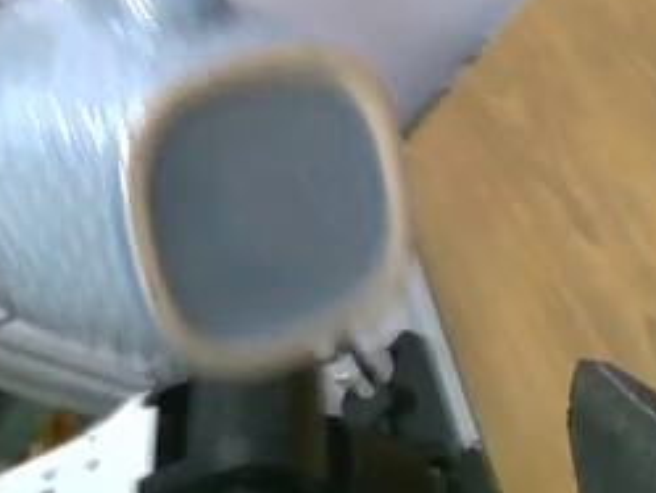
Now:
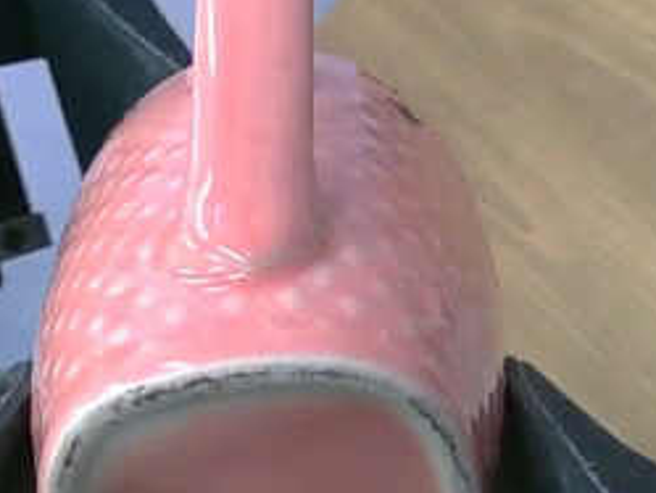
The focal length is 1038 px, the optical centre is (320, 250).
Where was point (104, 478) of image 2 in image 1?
moved
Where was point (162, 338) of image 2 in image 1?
moved
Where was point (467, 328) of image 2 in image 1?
moved
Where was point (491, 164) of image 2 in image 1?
out of view
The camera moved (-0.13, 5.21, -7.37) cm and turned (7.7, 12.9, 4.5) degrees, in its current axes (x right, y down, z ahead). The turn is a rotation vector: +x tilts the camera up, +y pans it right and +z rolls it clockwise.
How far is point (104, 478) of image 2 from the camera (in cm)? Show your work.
Match in image 1: it moved, so can't triangulate
Depth ≈ 9.7 cm
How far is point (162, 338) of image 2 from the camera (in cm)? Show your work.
Match in image 1: it moved, so can't triangulate
Depth ≈ 9.8 cm
